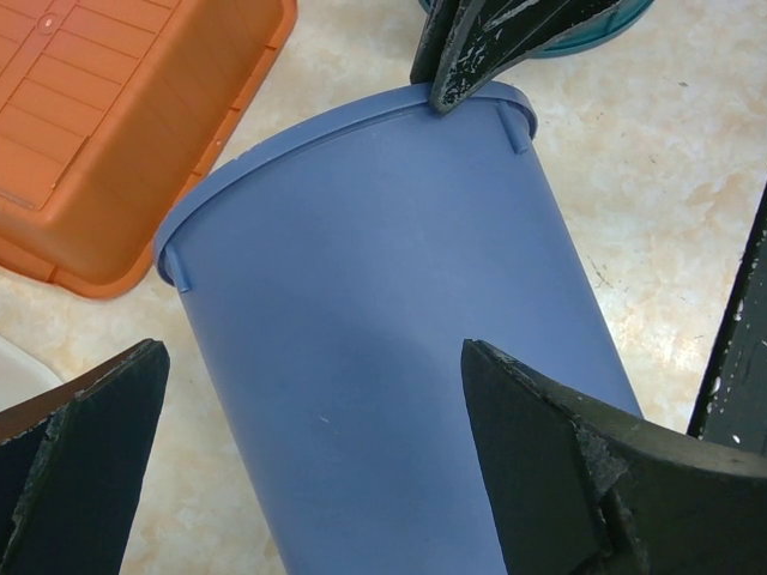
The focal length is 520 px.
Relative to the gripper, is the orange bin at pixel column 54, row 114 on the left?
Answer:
yes
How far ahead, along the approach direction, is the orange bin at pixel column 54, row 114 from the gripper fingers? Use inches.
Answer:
11.3 in
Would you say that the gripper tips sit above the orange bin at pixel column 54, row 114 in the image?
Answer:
no
